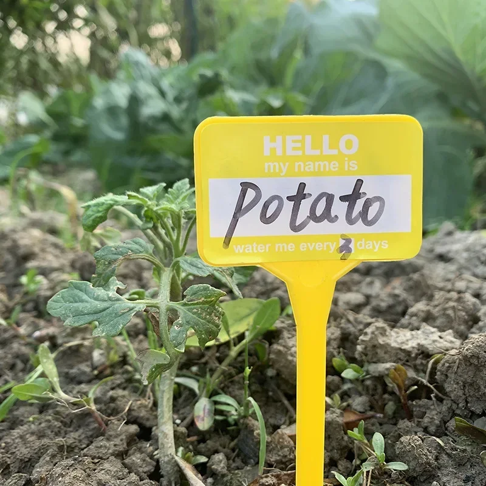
Is the white label strip at (309, 209) nearer to the point the photo was taken from than the small weed sprout at (55, 389)? Write 1 for yes and 0 for no.
1
Which one is less deep in the scene, the spot at pixel (221, 401) or the sign stake at (310, 221)?
sign stake at (310, 221)
From this vantage point, how far off is the green seedling at (161, 303)? Report lengths in metres. No need to be exact. Leave out the unit.
0.23
Which is more close to camera, the serrated leaf at (93, 307) or the spot at pixel (485, 266)?
serrated leaf at (93, 307)
How far do you reckon the small weed sprout at (55, 389) is from the sign stake at (310, 221)? Report lengths in metres. No need to be exact. Leave out the unit.
0.11
Work out how far the serrated leaf at (93, 307) is from the spot at pixel (262, 134). Report lengths in metres. No need to be exact. Leave out the unit.
0.07
